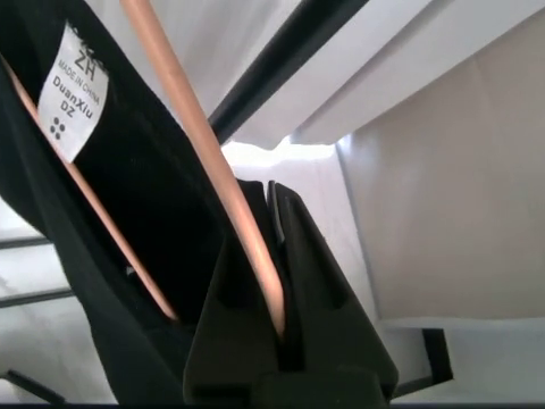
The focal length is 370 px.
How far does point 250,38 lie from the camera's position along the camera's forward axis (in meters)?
0.746

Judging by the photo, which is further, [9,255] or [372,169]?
[372,169]

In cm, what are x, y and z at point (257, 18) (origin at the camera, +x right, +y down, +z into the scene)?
(-3.2, -35.5, 69.9)

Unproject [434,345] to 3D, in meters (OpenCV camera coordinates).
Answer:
(0.602, 0.532, 1.447)

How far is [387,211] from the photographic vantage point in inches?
53.48

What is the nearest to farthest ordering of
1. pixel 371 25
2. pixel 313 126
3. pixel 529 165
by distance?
1. pixel 371 25
2. pixel 529 165
3. pixel 313 126

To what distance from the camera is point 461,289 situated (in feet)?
3.867

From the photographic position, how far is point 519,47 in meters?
0.970

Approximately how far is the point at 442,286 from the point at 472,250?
162 mm

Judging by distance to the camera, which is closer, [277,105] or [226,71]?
[226,71]

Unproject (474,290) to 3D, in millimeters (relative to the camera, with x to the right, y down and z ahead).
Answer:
(592, 254, 1152)

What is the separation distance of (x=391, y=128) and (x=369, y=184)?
0.722ft

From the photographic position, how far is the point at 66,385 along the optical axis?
2.926 feet

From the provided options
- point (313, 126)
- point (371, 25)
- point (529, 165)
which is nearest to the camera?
point (371, 25)

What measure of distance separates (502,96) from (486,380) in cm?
89.6

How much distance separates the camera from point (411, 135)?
48.73 inches

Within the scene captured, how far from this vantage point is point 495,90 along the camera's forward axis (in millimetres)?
1035

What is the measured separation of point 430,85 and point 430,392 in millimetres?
1019

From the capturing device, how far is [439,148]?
1180 millimetres

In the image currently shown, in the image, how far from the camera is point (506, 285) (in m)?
1.080

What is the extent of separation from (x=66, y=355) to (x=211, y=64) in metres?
0.821

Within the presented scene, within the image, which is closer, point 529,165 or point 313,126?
point 529,165

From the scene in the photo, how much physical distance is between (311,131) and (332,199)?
0.937ft
